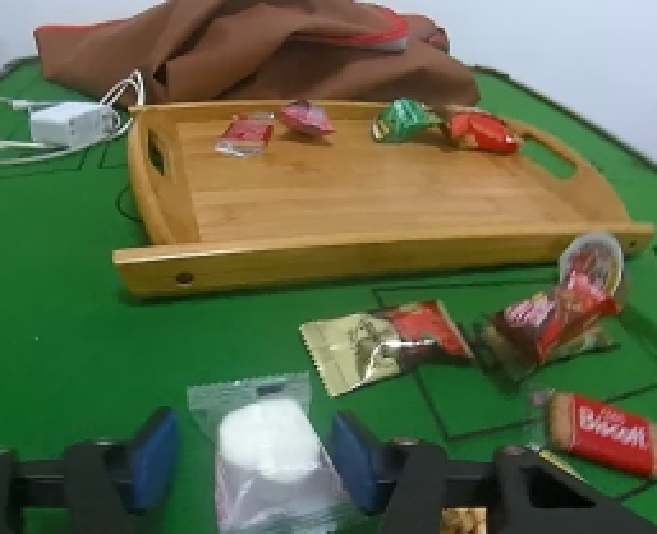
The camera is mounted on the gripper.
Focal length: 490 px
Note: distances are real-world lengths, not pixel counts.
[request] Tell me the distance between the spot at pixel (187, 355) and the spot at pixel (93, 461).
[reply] 0.11m.
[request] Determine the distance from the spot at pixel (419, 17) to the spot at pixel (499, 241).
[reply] 0.49m.
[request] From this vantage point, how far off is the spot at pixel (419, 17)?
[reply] 0.62m.
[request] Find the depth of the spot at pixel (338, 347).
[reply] 0.21m.
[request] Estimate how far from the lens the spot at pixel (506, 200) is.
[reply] 0.35m.
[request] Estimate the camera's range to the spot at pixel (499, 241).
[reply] 0.27m.
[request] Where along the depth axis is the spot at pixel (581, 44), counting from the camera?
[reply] 1.02m.
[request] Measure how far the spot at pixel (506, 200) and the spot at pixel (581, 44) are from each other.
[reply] 0.99m.
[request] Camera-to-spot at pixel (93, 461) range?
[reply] 0.08m.
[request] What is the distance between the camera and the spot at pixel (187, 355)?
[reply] 0.20m.
